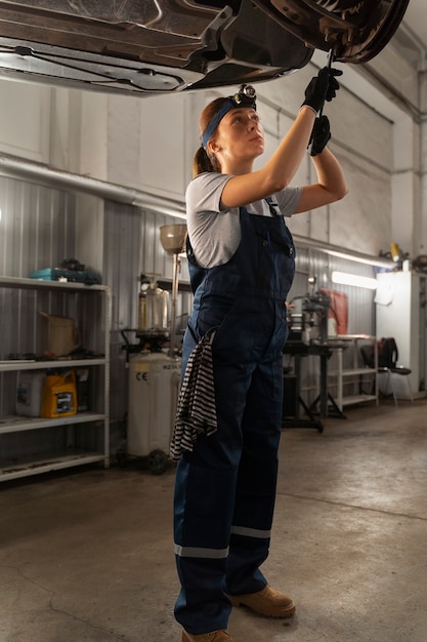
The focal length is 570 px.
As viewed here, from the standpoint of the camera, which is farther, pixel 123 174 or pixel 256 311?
pixel 123 174

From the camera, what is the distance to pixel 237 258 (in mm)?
1651

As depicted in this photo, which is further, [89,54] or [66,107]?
[66,107]

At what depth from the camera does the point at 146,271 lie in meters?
4.82

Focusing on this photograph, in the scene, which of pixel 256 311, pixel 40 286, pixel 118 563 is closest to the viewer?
pixel 256 311

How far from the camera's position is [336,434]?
561cm

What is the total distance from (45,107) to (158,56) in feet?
9.73

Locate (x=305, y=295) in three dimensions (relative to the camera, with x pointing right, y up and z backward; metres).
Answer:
(1.02, 0.28, -6.26)

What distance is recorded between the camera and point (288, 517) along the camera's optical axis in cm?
300

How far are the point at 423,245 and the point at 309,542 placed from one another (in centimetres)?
767

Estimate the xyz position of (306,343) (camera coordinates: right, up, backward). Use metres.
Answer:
(0.96, -0.23, -5.86)

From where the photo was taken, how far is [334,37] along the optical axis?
1718 mm

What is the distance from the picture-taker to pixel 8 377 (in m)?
4.05

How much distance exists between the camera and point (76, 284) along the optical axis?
395 cm

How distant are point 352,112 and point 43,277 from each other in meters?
6.26

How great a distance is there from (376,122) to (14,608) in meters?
8.88

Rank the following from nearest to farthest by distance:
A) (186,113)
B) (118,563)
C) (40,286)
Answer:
(118,563)
(40,286)
(186,113)

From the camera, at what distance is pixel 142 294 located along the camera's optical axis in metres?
4.56

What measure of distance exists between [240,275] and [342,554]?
1.50 m

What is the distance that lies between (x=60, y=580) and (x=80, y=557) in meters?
0.25

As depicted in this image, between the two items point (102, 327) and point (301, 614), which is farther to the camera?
point (102, 327)

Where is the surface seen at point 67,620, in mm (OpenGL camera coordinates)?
(-489, -1000, -1891)

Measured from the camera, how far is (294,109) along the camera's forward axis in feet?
23.3
